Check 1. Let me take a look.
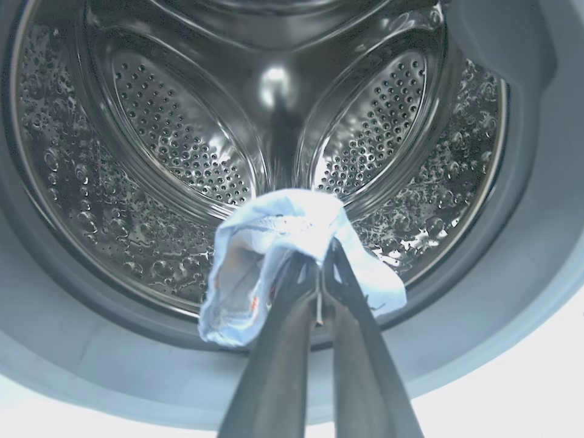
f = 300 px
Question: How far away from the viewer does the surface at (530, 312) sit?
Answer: 0.147 meters

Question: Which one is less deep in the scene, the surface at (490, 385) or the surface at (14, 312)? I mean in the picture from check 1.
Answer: the surface at (14, 312)

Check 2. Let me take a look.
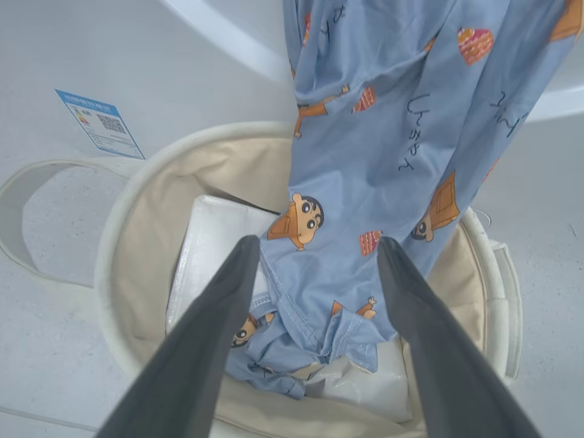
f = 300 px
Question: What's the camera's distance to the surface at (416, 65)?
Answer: 0.180 meters

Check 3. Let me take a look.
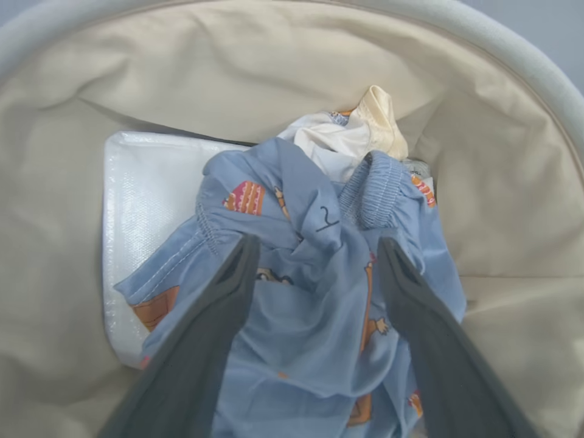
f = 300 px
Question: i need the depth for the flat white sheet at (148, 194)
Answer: 0.240 meters

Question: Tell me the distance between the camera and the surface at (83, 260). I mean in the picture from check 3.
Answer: 0.221 meters

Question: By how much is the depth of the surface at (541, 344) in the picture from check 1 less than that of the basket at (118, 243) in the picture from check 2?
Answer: 0.056 meters

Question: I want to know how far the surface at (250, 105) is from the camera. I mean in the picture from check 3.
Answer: 0.215 meters

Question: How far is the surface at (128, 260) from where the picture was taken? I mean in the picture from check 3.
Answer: 0.236 meters

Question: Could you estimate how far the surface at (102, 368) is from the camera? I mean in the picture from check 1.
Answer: 0.226 meters

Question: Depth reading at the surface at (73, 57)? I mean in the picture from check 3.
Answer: 0.162 meters

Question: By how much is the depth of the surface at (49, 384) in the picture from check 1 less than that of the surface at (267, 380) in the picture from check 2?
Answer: 0.063 meters

